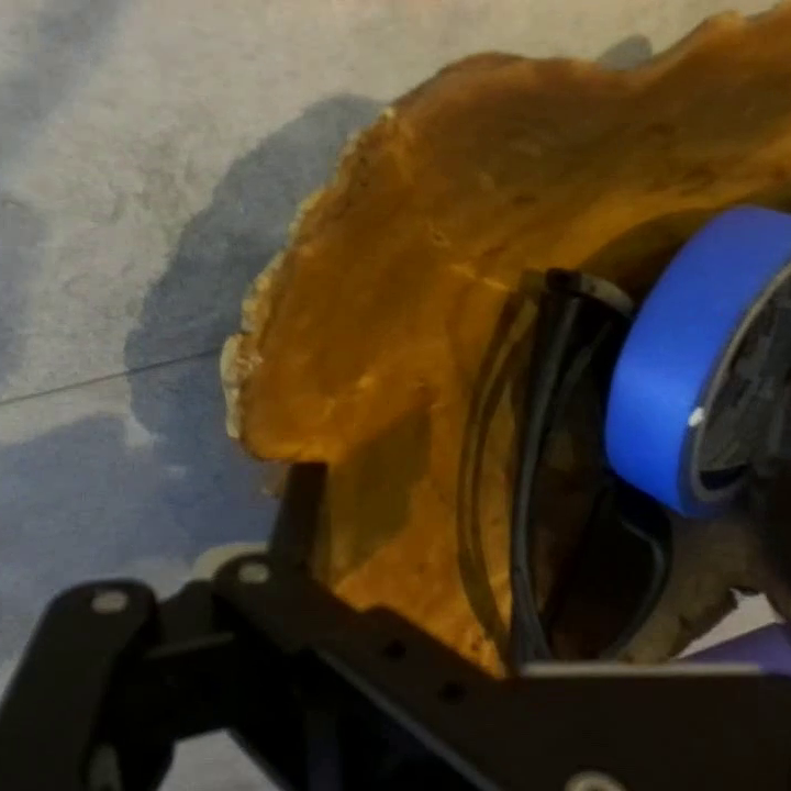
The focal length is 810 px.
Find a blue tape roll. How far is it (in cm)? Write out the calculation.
Position in the image: (669, 374)
Opposite edges: (646, 491), (777, 211)
Apparent size = sqrt((777 - 646)^2 + (491 - 211)^2) = 309 px
Real size: about 8.7 cm
Distance from the camera = focal length * real size / apparent size = 810 * 8.7 / 309 = 22.8 cm
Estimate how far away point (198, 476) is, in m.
0.26
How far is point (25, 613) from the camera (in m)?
0.26
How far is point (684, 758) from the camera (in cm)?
8.3
